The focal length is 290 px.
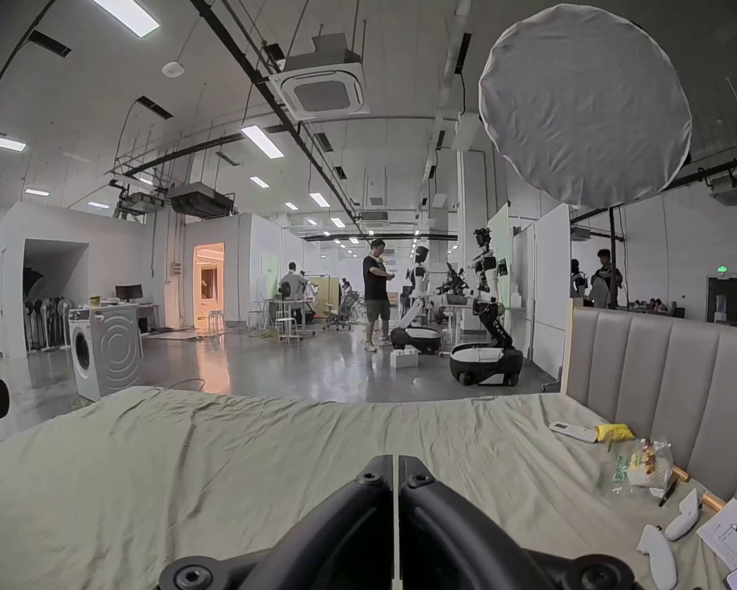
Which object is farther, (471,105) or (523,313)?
(471,105)

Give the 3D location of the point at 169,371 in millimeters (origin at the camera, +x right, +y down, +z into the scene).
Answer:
(-2678, 916, 3230)

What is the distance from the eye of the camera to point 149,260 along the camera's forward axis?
20.542ft

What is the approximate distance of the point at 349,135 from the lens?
651.7 cm

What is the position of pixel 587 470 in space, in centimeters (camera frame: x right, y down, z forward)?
(48.3, 37.6, 43.4)

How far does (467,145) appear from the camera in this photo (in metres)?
4.469

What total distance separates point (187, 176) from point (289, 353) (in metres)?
5.556

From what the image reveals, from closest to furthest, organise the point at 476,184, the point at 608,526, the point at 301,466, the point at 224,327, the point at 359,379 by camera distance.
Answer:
the point at 608,526
the point at 301,466
the point at 359,379
the point at 476,184
the point at 224,327

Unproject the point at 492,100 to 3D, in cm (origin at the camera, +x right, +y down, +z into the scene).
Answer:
(45.8, -78.7, 92.6)

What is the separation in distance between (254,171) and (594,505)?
855.2 centimetres

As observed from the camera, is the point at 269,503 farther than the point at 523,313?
No

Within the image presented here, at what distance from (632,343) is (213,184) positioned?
8228 millimetres

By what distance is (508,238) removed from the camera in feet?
11.800

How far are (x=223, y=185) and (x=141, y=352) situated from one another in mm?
5906

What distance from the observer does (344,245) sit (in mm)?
7584

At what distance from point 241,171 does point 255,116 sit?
301.2 cm

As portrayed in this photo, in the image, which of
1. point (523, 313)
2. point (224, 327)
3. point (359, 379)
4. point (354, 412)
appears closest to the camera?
point (354, 412)

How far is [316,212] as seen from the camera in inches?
315.22

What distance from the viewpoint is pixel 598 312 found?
0.767m

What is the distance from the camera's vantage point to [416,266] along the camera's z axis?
4109 mm

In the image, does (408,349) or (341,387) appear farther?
(408,349)

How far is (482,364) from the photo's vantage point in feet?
8.010

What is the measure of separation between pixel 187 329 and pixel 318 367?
507.9 centimetres
